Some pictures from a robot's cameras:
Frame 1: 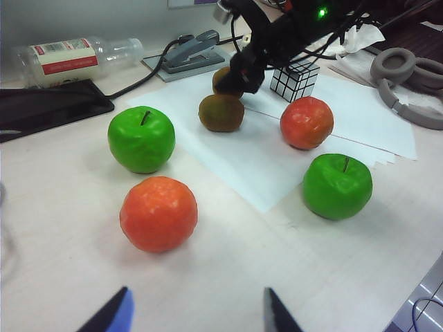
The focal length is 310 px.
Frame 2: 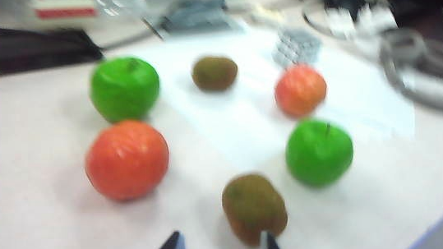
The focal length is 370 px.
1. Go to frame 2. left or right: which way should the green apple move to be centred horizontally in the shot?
Left
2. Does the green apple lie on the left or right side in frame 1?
Left
